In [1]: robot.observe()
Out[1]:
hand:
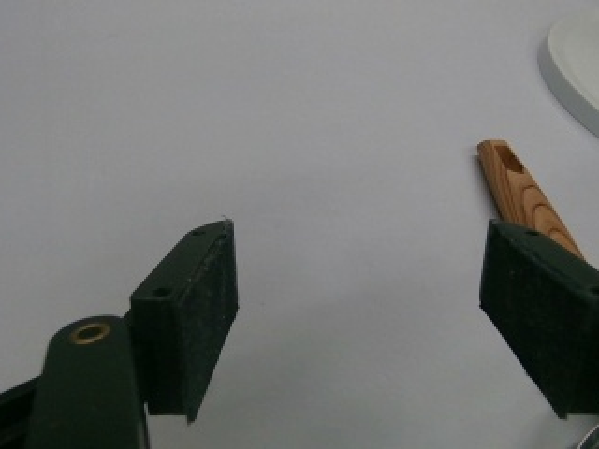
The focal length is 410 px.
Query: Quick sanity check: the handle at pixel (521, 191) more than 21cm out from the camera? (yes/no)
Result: No
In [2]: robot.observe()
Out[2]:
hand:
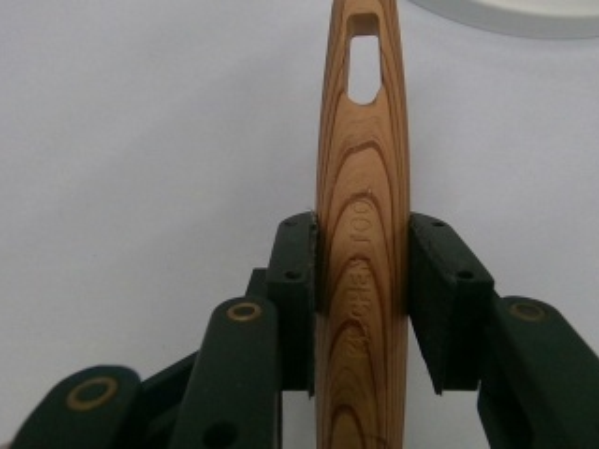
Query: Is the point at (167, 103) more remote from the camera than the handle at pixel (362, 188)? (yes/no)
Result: Yes
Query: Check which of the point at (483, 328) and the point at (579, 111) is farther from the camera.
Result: The point at (579, 111)
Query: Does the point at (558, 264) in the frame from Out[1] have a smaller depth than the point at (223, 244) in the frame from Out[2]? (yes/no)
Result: Yes
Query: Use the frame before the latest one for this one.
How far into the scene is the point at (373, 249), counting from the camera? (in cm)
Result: Roughly 16.5cm
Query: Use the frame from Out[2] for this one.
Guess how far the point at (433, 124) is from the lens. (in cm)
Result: Roughly 14.7cm
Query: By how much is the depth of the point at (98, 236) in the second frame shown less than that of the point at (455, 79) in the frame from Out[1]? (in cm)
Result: 10.5cm
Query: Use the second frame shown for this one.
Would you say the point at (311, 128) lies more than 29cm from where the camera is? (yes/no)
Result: No
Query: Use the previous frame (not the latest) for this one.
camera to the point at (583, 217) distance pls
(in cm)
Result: Roughly 18.3cm
